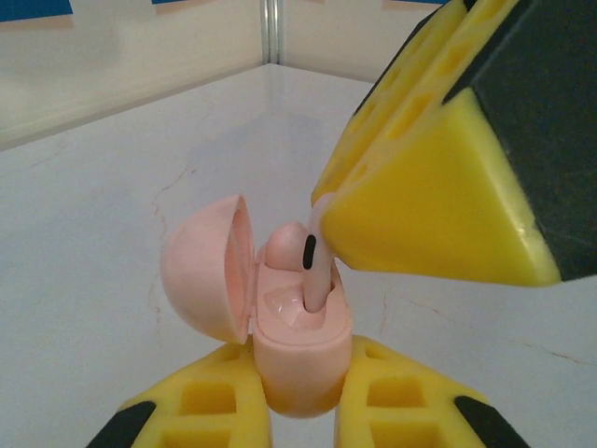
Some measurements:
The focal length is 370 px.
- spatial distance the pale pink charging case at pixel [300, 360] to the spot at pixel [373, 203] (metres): 0.031
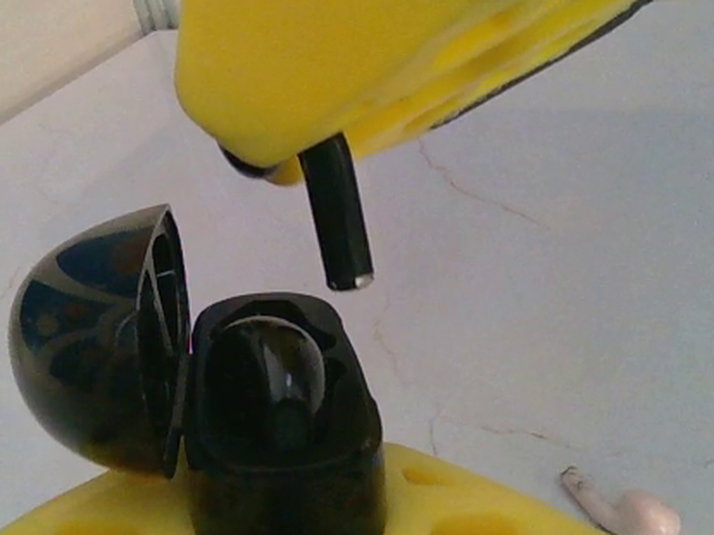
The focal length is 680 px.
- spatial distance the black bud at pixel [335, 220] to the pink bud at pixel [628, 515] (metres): 0.161
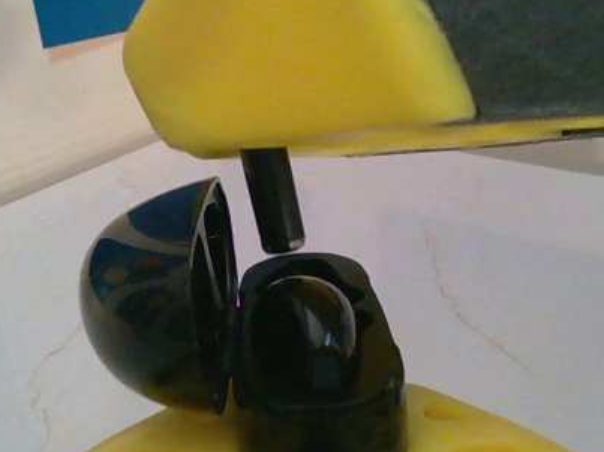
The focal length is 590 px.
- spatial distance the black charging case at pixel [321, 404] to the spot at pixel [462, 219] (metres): 0.472
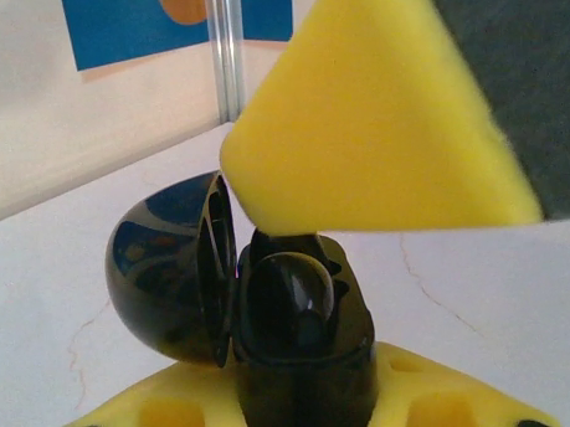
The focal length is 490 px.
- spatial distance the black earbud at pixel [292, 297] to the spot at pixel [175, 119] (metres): 0.741
